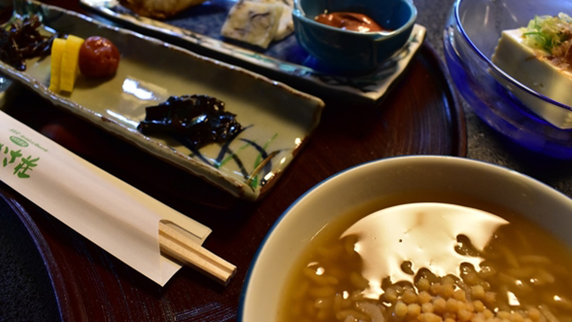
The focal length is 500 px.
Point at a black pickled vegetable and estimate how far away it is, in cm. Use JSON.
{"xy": [191, 120], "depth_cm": 22.9}
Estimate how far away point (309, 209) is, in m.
0.15
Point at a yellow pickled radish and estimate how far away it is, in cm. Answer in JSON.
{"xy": [70, 63], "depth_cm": 25.2}
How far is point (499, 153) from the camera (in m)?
0.22
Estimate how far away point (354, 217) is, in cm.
16.2
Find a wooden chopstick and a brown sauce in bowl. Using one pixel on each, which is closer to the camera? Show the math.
Wooden chopstick: at (194, 254), depth: about 17.7 cm
Brown sauce in bowl: at (349, 22), depth: about 26.8 cm
Compare the depths: 17.7 < 26.8
Closer to the camera: wooden chopstick
